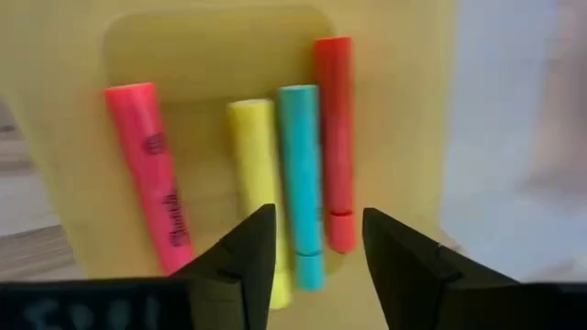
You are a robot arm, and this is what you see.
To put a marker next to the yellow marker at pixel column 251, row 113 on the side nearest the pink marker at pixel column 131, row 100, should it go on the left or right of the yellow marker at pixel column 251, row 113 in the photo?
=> Left.
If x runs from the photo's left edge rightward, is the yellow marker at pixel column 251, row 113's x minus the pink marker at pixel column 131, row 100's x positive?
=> Yes.
